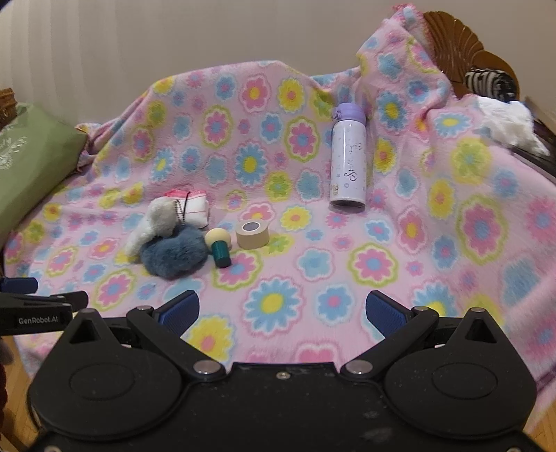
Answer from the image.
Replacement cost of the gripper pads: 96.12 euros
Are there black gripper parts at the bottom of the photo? Yes, black gripper parts run along the bottom of the photo.
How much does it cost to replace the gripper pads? Replacing the gripper pads costs 96.12 euros.
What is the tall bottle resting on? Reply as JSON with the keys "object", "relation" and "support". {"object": "bottle", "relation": "on", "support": "flowered blanket"}
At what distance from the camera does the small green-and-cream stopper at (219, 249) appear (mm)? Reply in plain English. It's 342 mm away.
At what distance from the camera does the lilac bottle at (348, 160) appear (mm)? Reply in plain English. 412 mm from the camera.
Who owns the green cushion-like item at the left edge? I can't tell from the photo who owns it.
